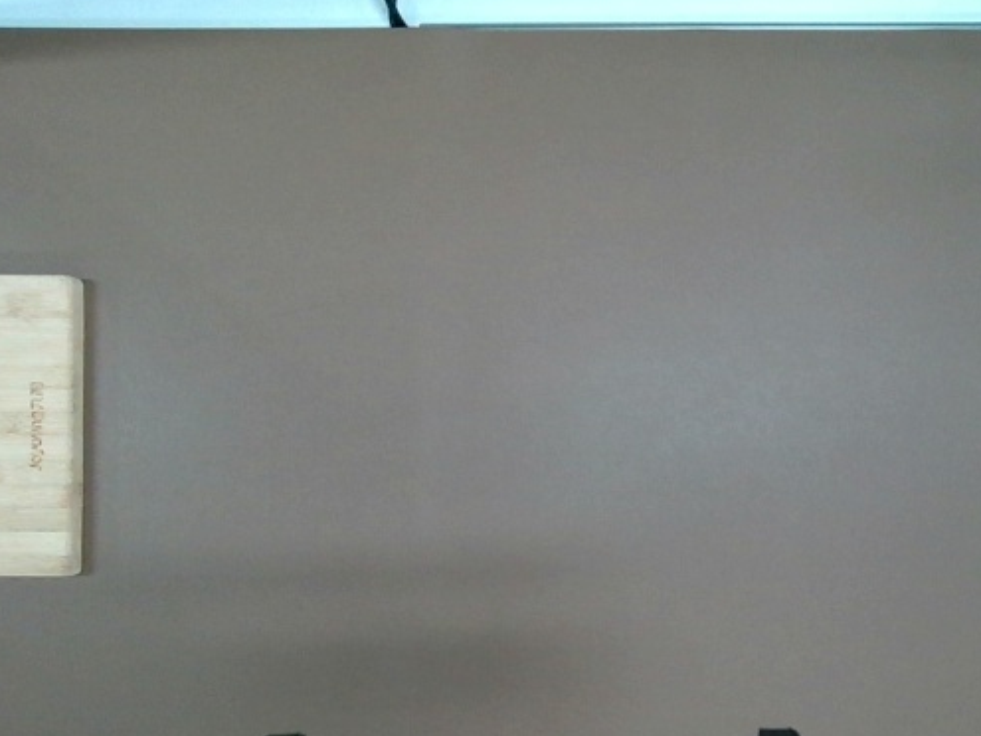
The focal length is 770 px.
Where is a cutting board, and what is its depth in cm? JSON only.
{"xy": [14, 327], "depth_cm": 59.6}
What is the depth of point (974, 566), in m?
0.619
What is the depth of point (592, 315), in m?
0.616
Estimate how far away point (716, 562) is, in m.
0.618
